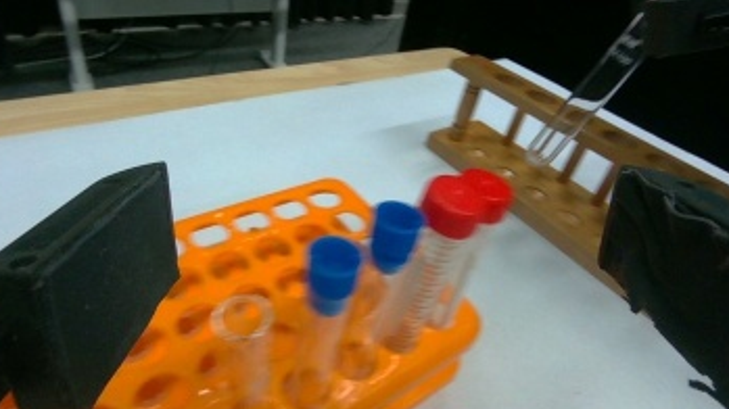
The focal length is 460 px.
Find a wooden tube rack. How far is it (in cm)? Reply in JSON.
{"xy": [560, 209], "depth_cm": 34.0}
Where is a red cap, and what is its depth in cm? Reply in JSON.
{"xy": [489, 184], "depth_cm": 16.5}
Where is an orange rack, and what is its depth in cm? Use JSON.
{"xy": [245, 241], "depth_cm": 22.1}
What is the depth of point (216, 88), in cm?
48.5
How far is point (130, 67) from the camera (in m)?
1.756
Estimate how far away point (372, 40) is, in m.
2.388
